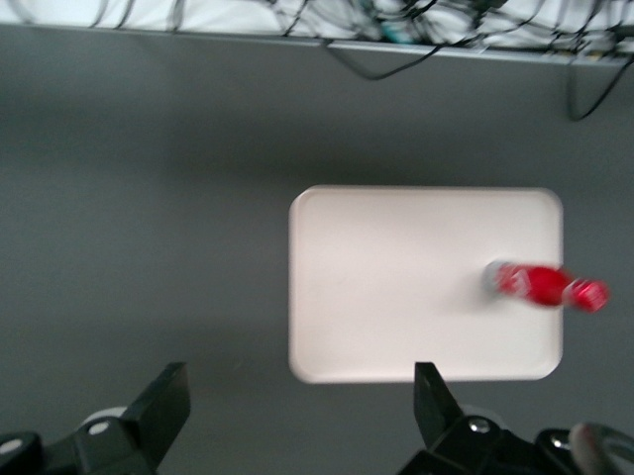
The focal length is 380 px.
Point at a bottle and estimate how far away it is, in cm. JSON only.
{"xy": [538, 284], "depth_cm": 43.8}
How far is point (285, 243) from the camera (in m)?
0.530
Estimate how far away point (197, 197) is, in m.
0.526
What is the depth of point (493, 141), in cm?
54.7
